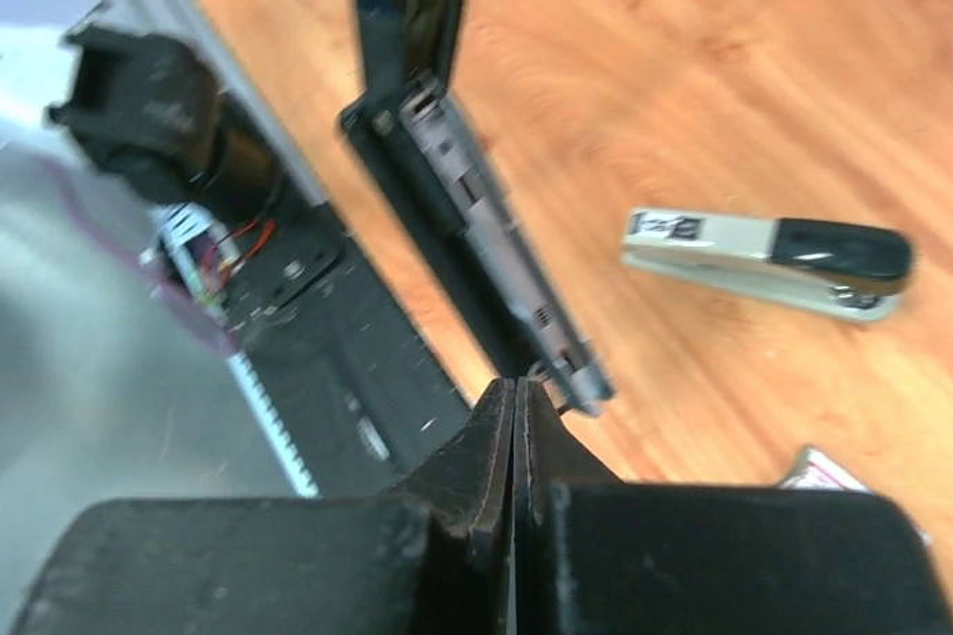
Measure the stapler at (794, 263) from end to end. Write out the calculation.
Actual size ≈ 14.2 cm
Edges: (623, 237), (907, 281)
Size in pixels = sqrt((907 - 623)^2 + (281 - 237)^2) = 287 px
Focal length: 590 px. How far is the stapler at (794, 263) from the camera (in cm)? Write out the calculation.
Depth = focal length * actual size / size in pixels = 590 * 14.2 / 287 = 29.2 cm
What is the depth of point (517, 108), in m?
0.421
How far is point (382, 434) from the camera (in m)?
0.389
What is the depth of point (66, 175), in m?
0.536
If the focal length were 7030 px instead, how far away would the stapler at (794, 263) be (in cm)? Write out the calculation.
Depth = focal length * actual size / size in pixels = 7030 * 14.2 / 287 = 347.8 cm
